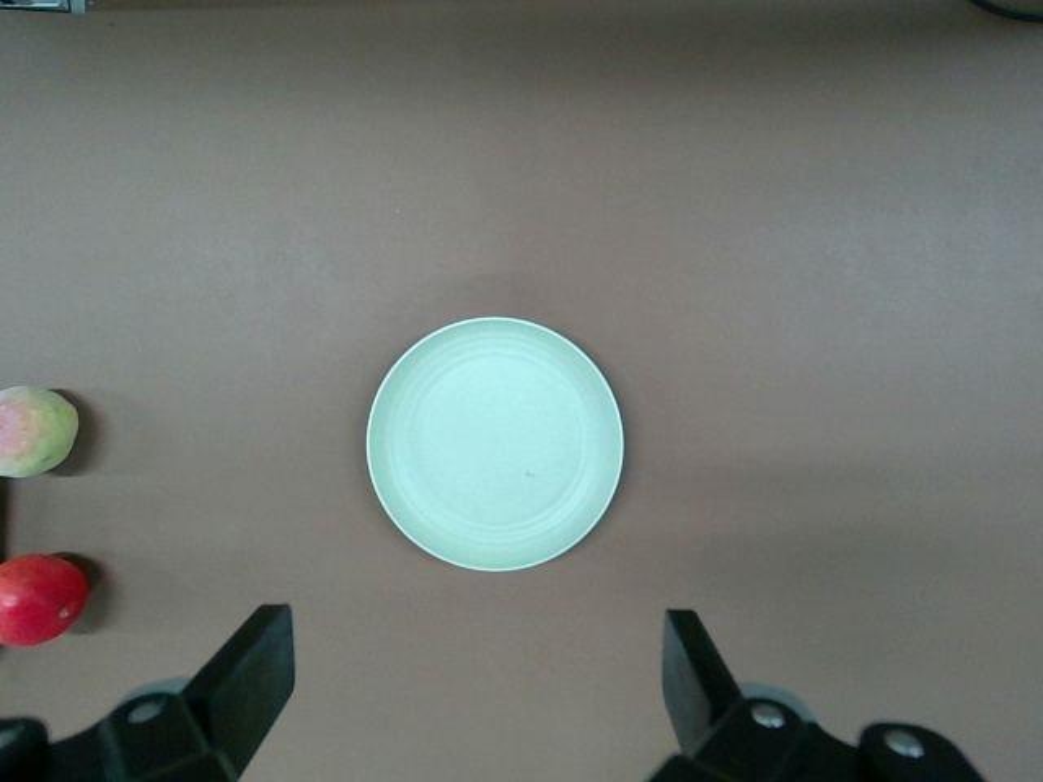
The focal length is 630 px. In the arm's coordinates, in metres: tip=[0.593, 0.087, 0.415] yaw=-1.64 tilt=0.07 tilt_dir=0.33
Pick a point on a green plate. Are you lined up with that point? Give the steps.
Green plate: at (494, 439)
Spot straight below the gripper: (521, 436)
Offset right in the image ≈ -0.025 m
Offset up in the image ≈ -0.003 m
Image right, in the arm's axes = (cos(yaw), sin(yaw)) = (cos(-1.64), sin(-1.64)) = (-0.069, -0.998)
Image up, in the arm's axes = (-sin(yaw), cos(yaw)) = (0.998, -0.069)
Move = offset right × image right + offset up × image up = -0.025 × (-0.069, -0.998) + (-0.003) × (0.998, -0.069) = (-0.001, 0.025) m
Target = tip + move = (0.593, 0.087) + (-0.001, 0.025) = (0.592, 0.112) m
Distance to move = √((-0.001)² + 0.025²) = 0.025 m
Lined up (within 0.02 m)? 0.025 ≥ 0.02, so no
